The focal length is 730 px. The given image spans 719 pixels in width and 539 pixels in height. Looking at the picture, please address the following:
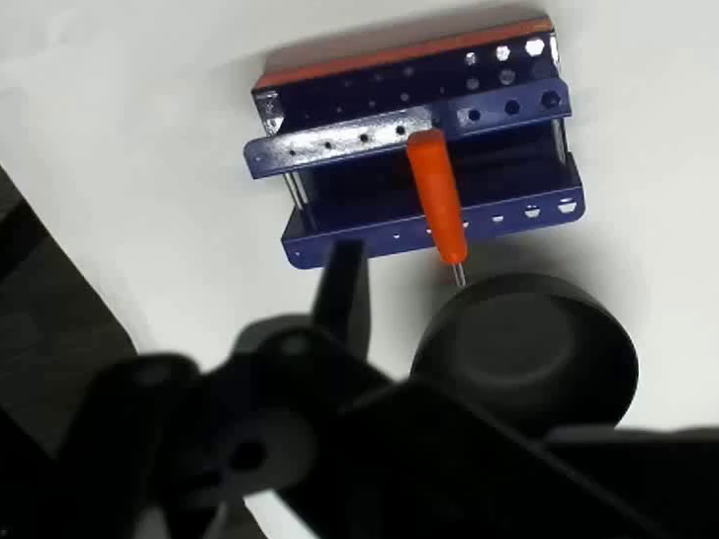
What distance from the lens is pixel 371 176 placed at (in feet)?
1.43

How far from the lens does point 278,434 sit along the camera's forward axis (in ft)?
0.35

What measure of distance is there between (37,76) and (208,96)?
0.340 ft

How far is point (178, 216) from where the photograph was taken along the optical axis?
0.50 metres

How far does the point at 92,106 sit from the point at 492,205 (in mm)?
254

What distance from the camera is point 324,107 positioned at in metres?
0.41

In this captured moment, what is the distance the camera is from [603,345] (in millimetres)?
473

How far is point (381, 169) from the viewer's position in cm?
43.3

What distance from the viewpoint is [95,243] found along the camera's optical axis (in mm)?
521

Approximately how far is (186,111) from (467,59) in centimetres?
17.9

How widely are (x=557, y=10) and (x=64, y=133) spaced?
311 millimetres

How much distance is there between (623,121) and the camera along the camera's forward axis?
420 mm

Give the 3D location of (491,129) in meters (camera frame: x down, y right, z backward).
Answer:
(-0.077, 0.072, -0.389)

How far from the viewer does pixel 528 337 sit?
50.0 cm

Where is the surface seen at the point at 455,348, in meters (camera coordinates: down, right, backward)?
(0.056, 0.068, -0.507)

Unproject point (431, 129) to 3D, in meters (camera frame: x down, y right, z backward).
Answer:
(-0.072, 0.037, -0.366)

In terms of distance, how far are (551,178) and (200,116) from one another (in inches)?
8.54

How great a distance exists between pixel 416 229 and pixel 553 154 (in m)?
0.09
